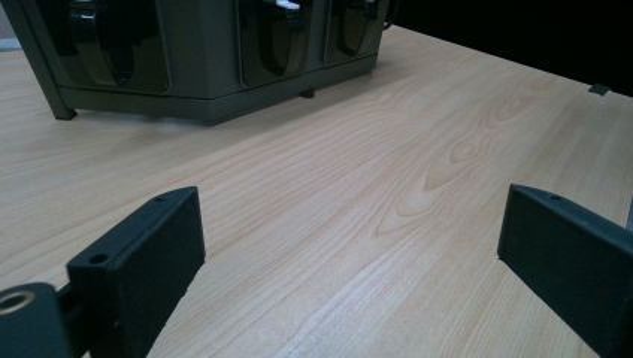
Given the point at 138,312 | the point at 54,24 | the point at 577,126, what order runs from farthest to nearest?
the point at 577,126 > the point at 54,24 > the point at 138,312

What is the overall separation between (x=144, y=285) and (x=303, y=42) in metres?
0.281

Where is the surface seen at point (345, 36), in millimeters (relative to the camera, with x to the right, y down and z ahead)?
(34, -166, 374)

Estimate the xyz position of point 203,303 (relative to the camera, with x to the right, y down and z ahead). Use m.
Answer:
(-0.058, 0.063, 0.166)

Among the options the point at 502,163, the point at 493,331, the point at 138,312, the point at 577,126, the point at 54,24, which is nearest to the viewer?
the point at 138,312

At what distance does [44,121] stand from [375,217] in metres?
0.299

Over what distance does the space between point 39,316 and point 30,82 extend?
0.406 meters

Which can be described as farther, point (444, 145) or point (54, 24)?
point (444, 145)

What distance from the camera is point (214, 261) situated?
0.186 metres

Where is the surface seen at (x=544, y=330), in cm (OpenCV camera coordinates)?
(12.1, 8.0, 17.1)

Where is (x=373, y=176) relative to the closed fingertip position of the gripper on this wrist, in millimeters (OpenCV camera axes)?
(37, -10, 152)

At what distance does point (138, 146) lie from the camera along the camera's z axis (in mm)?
271

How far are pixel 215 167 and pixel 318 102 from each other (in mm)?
160

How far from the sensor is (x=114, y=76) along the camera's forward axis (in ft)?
0.819

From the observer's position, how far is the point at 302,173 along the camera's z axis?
26.1cm

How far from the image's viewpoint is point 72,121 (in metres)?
0.290

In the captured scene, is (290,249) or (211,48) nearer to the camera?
(290,249)

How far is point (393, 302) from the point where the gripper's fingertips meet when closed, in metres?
0.093

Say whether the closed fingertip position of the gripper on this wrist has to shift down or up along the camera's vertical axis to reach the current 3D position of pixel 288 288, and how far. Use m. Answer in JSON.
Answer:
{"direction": "down", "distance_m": 0.052}

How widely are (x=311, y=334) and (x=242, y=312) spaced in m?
0.036

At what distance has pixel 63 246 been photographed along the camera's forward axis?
0.611 feet

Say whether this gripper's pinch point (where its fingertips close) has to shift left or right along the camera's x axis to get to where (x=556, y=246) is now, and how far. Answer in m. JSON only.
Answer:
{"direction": "right", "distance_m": 0.049}

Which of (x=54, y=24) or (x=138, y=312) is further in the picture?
(x=54, y=24)

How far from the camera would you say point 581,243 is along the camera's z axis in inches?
2.83

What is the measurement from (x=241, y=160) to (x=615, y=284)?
0.787 ft

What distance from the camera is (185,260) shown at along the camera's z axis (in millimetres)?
85

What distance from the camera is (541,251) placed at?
8.3cm
